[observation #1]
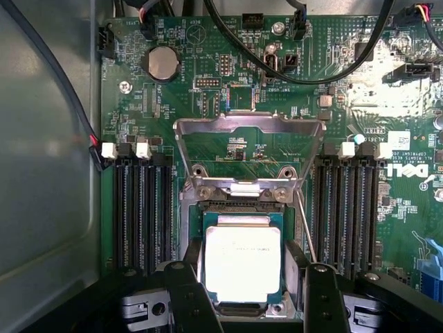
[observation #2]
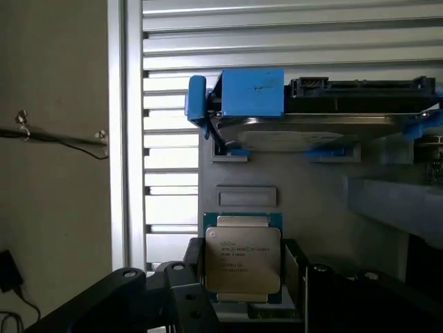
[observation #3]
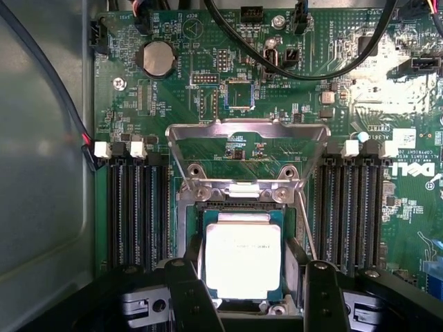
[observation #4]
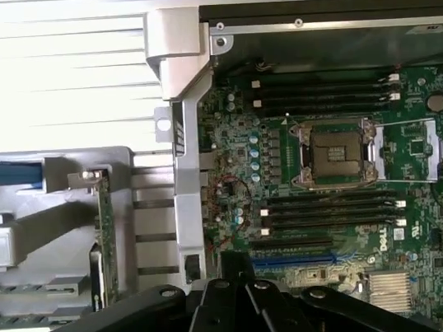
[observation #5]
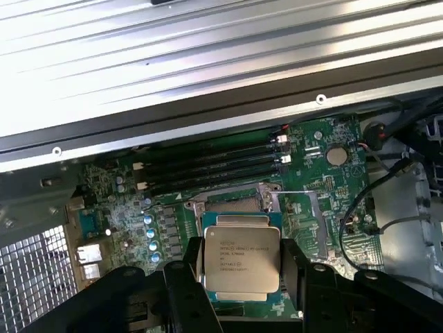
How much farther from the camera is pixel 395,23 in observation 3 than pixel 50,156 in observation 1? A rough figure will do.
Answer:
24mm.
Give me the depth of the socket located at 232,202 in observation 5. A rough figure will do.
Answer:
289mm.
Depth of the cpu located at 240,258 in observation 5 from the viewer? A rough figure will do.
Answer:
137mm.
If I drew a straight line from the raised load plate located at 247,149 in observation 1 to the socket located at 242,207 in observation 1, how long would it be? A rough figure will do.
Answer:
36mm.
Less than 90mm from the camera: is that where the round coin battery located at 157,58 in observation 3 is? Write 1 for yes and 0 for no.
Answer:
0
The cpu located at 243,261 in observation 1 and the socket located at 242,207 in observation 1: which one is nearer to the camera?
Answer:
The cpu.
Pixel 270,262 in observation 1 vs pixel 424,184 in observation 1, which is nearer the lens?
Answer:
Pixel 270,262 in observation 1.
